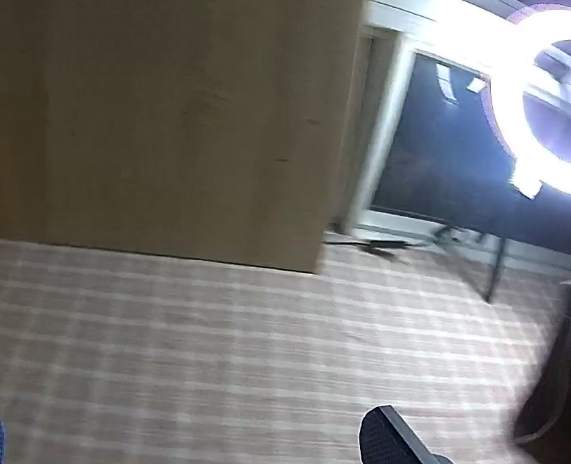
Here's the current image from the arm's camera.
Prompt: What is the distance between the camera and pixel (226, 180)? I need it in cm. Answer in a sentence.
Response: It's about 57.6 cm away.

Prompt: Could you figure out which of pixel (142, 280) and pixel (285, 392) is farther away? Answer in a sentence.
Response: It's pixel (142, 280).

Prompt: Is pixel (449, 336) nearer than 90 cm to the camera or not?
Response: Yes.

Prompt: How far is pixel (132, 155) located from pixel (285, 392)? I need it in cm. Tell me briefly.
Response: Roughly 35.7 cm.

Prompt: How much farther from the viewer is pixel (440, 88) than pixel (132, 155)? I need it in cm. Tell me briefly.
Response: Around 12.3 cm, I think.

